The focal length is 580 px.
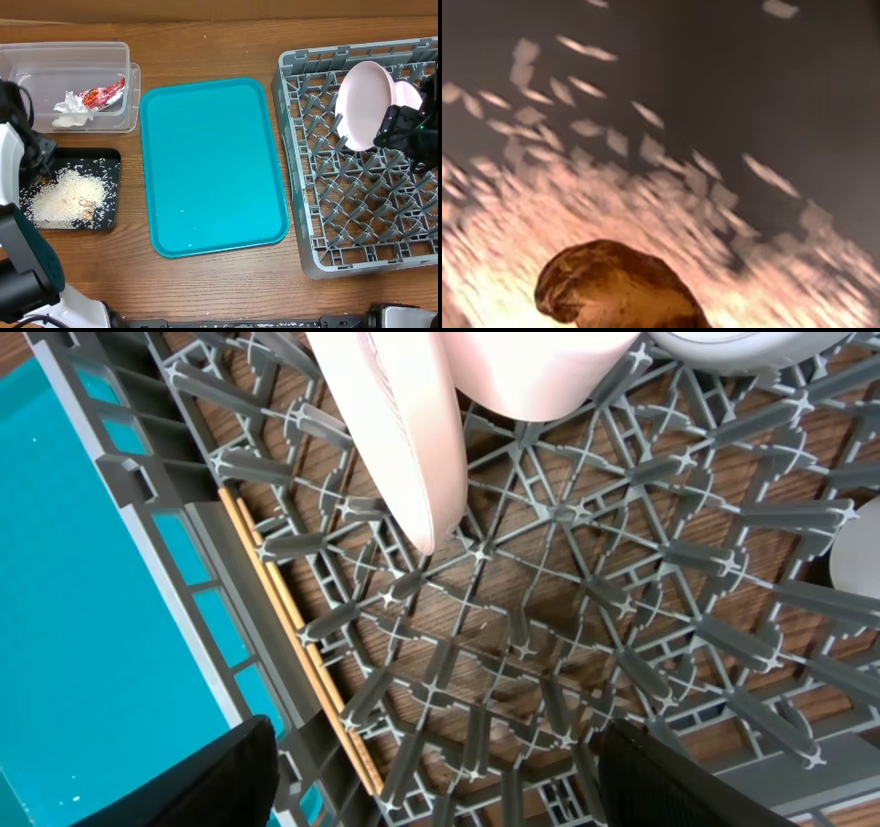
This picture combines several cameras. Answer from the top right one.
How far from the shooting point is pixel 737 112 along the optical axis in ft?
0.530

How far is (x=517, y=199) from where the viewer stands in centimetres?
17.3

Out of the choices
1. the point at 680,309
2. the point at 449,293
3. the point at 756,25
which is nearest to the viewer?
the point at 680,309

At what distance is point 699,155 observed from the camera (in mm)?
165

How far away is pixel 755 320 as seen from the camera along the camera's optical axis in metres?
0.170

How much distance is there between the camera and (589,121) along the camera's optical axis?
0.167 m

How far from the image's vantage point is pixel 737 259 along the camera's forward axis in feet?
0.551

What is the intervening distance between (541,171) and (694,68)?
54 millimetres

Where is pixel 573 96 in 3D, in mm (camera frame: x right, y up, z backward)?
(-25, 19, -167)

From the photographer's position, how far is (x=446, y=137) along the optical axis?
173 mm

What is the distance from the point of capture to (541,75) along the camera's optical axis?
0.167 metres

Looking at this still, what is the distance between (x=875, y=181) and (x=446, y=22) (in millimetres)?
131

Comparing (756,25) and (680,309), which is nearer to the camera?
(680,309)

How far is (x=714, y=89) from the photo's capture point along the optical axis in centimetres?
16.2

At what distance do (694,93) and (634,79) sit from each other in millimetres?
17

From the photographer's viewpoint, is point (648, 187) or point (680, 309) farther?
point (648, 187)

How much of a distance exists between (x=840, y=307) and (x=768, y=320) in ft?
0.070

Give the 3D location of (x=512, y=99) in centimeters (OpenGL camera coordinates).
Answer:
(-4.3, 1.8, -16.9)

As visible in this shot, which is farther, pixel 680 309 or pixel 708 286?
pixel 708 286

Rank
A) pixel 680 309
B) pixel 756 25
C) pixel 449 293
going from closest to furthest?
1. pixel 680 309
2. pixel 756 25
3. pixel 449 293

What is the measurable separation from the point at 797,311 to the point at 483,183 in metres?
0.100

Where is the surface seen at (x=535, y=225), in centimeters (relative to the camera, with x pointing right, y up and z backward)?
(-3.7, -1.9, -17.3)

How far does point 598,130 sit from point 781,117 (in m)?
0.052
